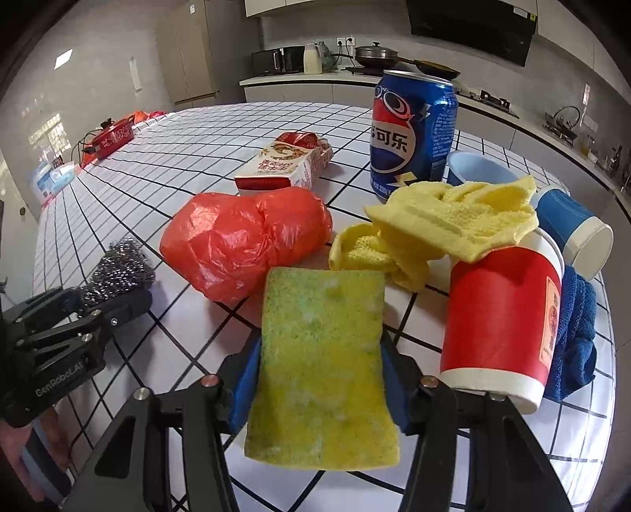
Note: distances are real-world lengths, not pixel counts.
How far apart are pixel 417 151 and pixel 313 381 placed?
0.159 meters

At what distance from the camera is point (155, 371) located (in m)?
0.116

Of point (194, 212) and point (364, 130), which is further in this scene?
point (364, 130)

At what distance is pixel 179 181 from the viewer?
0.852ft

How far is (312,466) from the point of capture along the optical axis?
0.242ft

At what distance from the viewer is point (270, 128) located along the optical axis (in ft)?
1.130

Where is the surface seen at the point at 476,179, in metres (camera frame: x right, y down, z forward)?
(0.139, -0.081, 0.167)

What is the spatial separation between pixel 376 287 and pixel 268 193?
8.7cm

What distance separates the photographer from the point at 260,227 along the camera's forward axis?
12.0 centimetres

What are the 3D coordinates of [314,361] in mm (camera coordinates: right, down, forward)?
(-1, 38, 99)

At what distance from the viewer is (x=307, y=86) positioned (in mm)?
1352

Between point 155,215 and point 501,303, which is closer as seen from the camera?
point 501,303

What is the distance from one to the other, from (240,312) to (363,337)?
3.05 inches

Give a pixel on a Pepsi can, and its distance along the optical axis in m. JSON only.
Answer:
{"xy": [412, 134], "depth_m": 0.140}

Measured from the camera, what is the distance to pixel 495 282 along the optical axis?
0.274 ft

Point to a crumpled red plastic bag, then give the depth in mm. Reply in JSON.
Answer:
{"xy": [245, 240], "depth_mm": 113}

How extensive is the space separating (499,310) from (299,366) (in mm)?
88

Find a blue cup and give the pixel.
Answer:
[572,221]

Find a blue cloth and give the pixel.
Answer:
(576,327)

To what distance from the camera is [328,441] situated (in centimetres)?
7.9

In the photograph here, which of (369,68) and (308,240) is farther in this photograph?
(369,68)

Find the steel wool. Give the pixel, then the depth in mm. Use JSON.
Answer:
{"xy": [118, 268], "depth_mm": 121}

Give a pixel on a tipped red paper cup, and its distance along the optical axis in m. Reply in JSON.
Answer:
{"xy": [501, 315], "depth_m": 0.076}
